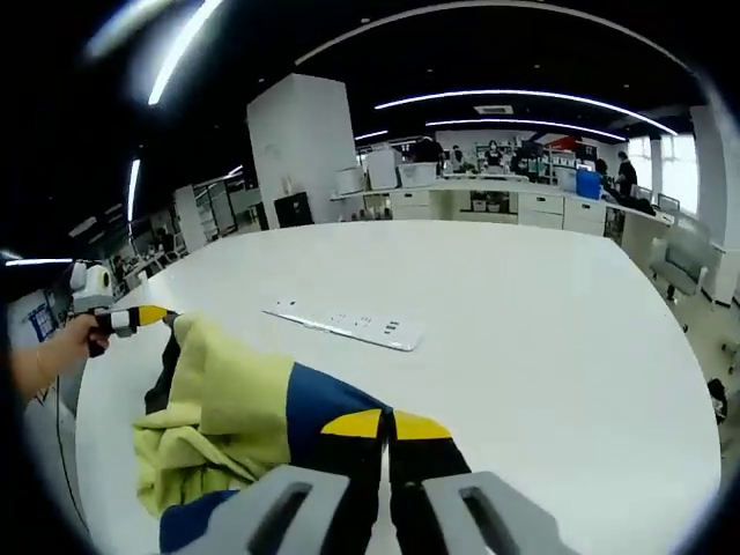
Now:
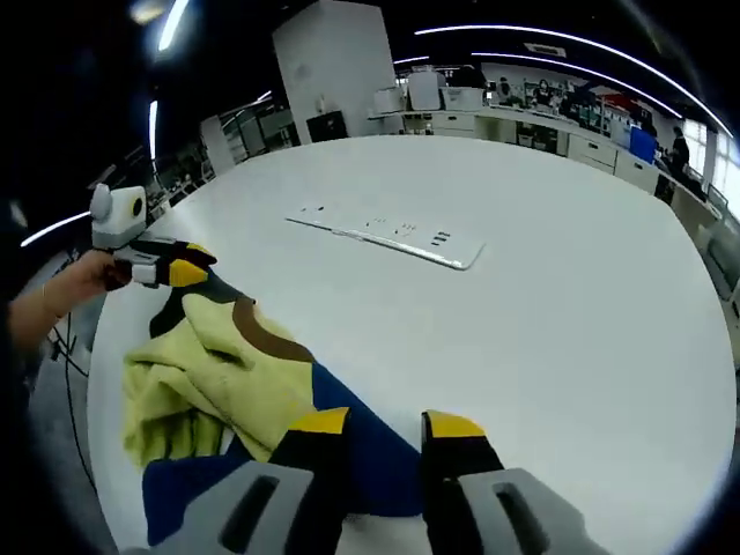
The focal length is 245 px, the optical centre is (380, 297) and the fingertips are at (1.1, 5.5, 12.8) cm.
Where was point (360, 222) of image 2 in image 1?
[326, 317]
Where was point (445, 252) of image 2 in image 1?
[395, 338]
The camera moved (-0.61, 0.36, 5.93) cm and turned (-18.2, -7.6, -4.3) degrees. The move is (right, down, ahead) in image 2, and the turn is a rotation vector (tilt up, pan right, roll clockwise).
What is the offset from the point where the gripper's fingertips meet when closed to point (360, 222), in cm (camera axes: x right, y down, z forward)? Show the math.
In image 1: (326, 317)
Lens distortion: too large to triangulate
Estimated depth: about 29.9 cm
Right of the camera: about -2.6 cm
Down from the camera: about -9.6 cm
From the fingertips = (right, down, depth) - fingertips = (-2.6, -9.6, 29.9) - (1.1, 5.5, 12.8) = (-3.7, -15.1, 17.1) cm
Would closing now pinch that exact spot? no
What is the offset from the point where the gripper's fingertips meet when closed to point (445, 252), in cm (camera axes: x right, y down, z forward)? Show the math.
In image 1: (395, 338)
Lens distortion: too large to triangulate
Estimated depth: about 22.9 cm
Right of the camera: about 6.3 cm
Down from the camera: about -4.4 cm
From the fingertips = (right, down, depth) - fingertips = (6.3, -4.4, 22.9) - (1.1, 5.5, 12.8) = (5.2, -9.9, 10.1) cm
Would closing now pinch that exact spot? no
